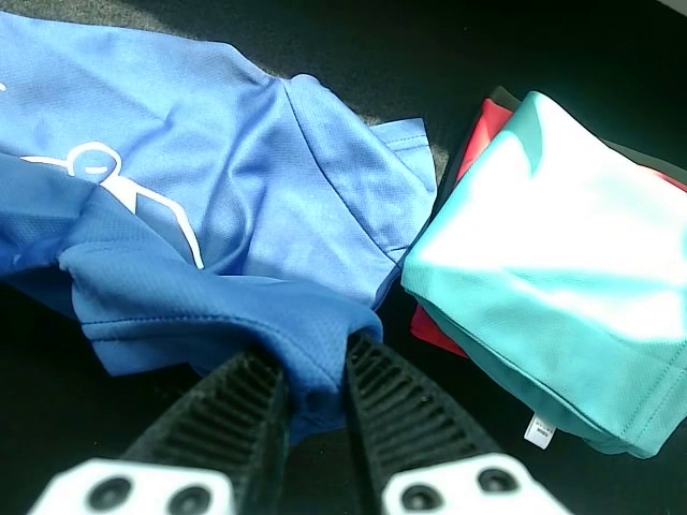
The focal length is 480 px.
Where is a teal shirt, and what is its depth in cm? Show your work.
Position in the image: (558, 279)
Edge pixels: (508, 391), (658, 175)
Span in pixels = √((658 - 508)² + (391 - 175)²) = 263 px
Actual span ≈ 14.6 cm
Depth = focal length · actual span / span in pixels = 480 · 14.6 / 263 = 26.6 cm
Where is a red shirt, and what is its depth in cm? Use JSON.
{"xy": [485, 134], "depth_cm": 27.8}
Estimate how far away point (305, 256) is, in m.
0.286
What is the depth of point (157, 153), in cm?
27.0
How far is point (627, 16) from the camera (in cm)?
35.9
